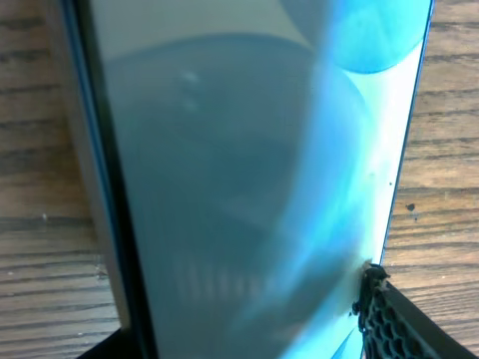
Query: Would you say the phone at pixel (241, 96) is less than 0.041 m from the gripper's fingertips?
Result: no
